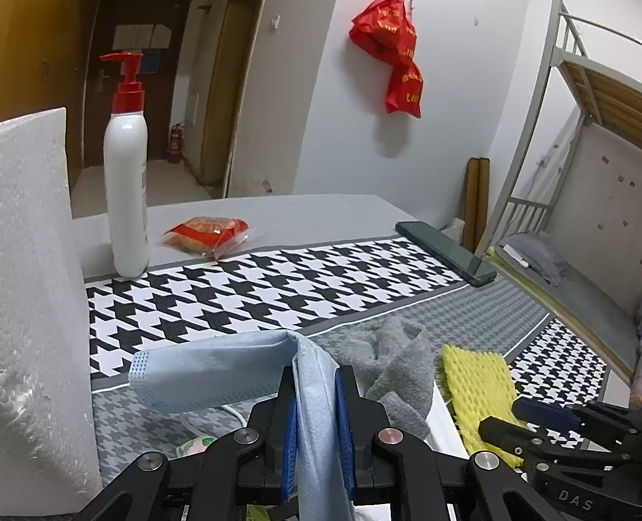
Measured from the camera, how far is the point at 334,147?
1394 mm

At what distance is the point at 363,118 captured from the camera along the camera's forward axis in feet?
4.540

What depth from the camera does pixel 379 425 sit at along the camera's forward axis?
3.14 inches

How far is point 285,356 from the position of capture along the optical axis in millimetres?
110

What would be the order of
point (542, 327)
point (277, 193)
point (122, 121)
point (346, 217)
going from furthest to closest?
1. point (277, 193)
2. point (346, 217)
3. point (542, 327)
4. point (122, 121)

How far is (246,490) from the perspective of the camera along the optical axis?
0.190ft

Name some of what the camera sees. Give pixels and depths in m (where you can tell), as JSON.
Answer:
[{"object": "light blue face mask", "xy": [217, 367], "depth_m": 0.114}, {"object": "red snack packet", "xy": [206, 234], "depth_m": 0.309}, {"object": "net", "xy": [478, 388]}, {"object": "white pump bottle", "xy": [125, 183], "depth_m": 0.213}]

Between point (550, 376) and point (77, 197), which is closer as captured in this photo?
point (550, 376)

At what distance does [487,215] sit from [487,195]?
6.13 inches

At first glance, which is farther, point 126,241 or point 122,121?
point 126,241

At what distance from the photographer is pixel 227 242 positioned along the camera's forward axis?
0.312 m

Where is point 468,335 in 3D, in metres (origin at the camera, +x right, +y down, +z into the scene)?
(0.150, 0.073, 0.289)

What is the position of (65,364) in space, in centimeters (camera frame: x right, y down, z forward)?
(-12.6, 4.7, 11.0)

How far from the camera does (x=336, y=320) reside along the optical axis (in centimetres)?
26.8

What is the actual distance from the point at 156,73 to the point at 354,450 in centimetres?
386.2

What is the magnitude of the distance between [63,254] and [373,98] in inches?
58.44

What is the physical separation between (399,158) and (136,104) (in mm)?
1609

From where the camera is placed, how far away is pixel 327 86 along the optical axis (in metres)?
1.204
